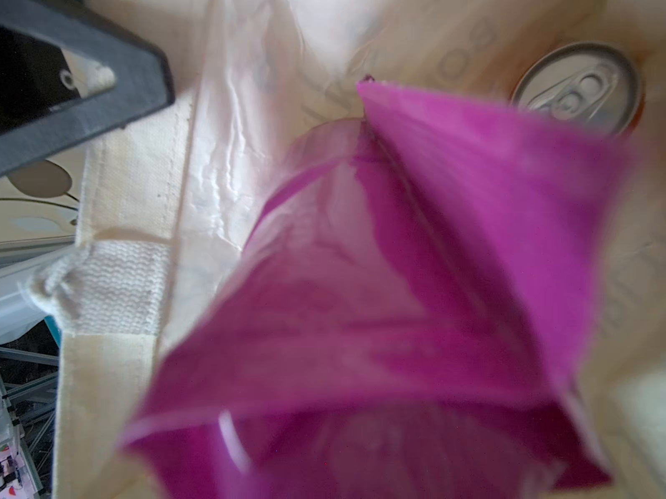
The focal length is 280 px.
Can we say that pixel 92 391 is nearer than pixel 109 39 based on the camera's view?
No

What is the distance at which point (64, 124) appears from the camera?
96 mm

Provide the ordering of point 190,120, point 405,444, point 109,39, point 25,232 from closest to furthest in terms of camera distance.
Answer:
point 405,444
point 109,39
point 190,120
point 25,232

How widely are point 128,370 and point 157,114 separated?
0.11 metres

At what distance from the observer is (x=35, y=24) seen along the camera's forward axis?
0.08 meters

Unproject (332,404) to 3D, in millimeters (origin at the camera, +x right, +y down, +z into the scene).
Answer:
(0, 26, 50)

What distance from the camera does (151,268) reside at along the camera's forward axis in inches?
4.94

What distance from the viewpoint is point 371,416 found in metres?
0.05

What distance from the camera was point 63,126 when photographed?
9.6 centimetres

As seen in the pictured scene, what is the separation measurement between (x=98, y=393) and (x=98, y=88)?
0.12m

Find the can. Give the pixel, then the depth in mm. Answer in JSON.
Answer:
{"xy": [577, 86], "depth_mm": 132}

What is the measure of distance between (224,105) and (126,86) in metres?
0.03

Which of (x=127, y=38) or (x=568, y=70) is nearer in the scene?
(x=127, y=38)

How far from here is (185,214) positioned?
0.12 metres

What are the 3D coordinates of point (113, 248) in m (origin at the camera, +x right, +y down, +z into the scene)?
(-0.089, 0.000, 0.121)

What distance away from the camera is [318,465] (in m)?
0.05

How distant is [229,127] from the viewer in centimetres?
11.5

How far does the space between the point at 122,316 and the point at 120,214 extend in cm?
4.0
